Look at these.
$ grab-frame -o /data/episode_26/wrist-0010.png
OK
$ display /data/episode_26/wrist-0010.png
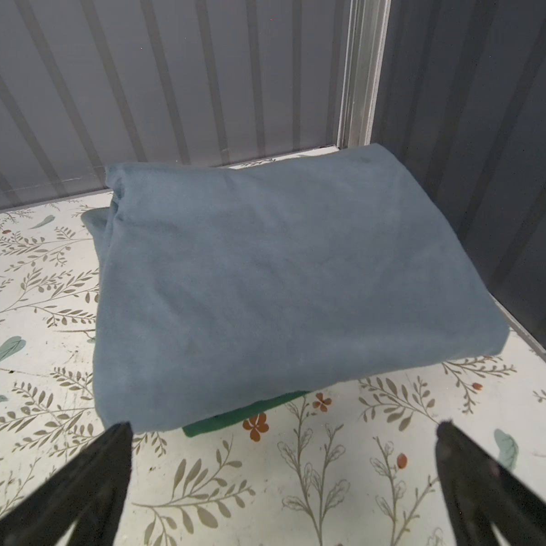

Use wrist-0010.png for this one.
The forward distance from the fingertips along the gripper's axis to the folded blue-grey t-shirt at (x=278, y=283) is 4.4 inches.
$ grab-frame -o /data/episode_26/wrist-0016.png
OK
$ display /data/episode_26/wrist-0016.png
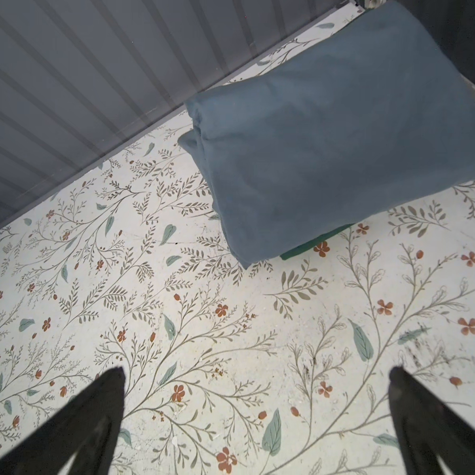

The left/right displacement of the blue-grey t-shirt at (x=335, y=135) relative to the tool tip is 3.1 inches right.
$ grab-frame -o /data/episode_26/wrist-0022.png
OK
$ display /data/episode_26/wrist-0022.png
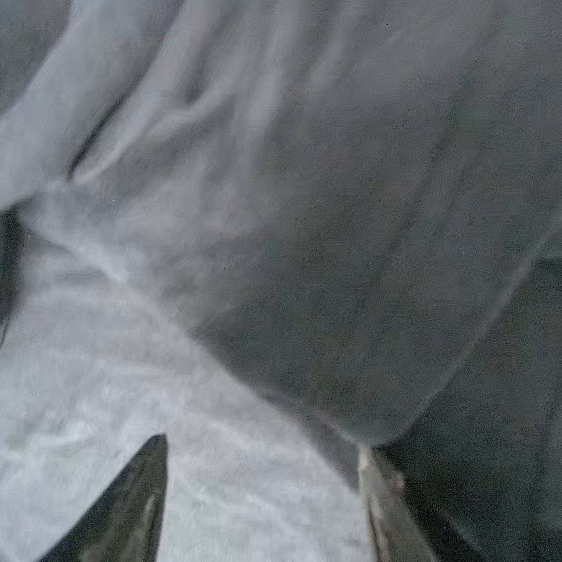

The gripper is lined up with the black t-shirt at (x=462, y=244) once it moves 2.3 inches right and 2.1 inches up.
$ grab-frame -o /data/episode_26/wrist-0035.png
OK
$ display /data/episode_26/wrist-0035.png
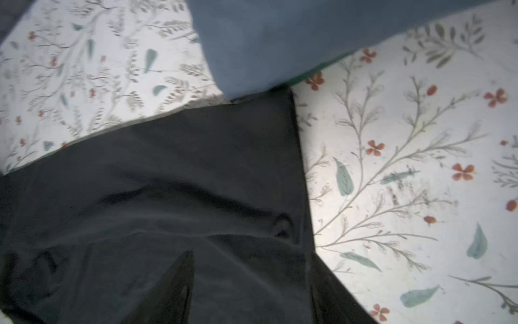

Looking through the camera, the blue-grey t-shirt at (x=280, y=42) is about 5.2 inches away.
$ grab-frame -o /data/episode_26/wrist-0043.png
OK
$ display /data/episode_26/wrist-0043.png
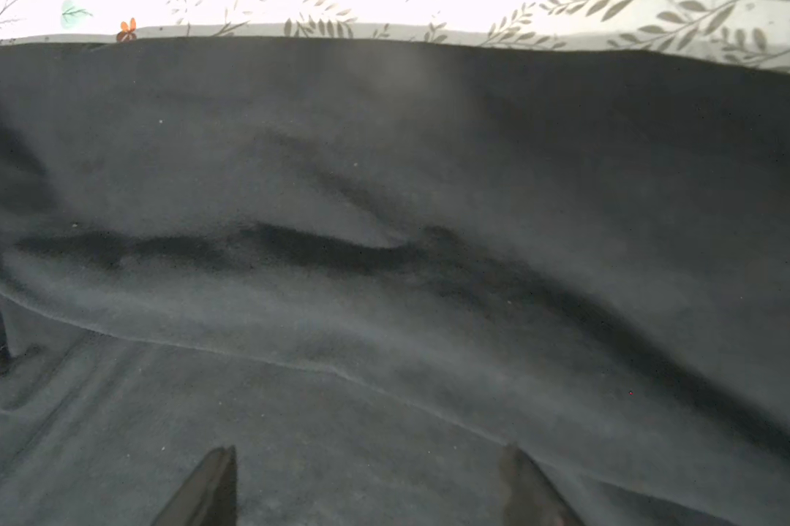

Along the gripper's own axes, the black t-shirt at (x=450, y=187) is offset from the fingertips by 1.4 inches right, 0.1 inches up and 4.5 inches forward.
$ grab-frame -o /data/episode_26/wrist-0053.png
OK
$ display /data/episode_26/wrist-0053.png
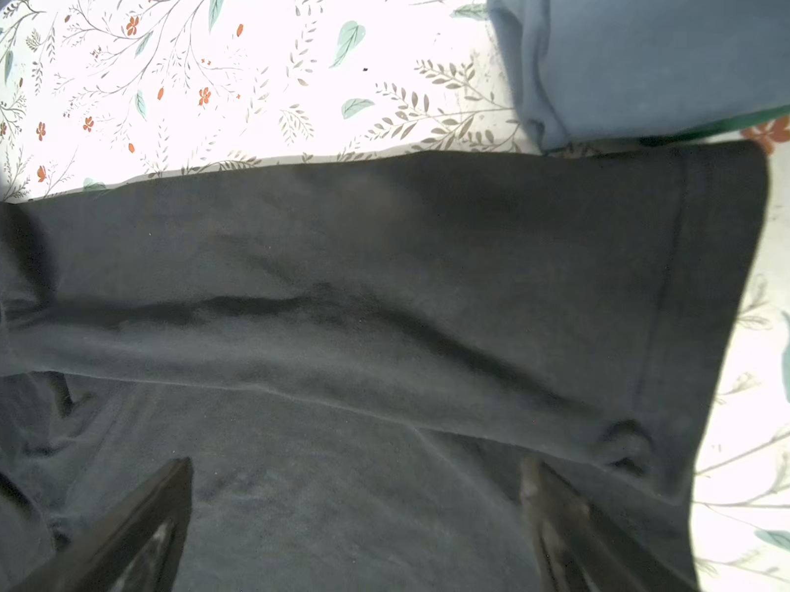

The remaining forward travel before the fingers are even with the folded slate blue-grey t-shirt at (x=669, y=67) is 2.9 inches.
